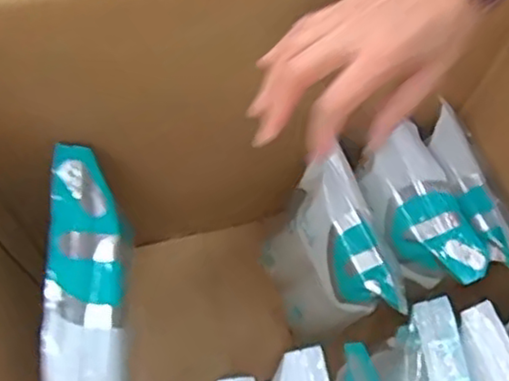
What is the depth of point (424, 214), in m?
0.698
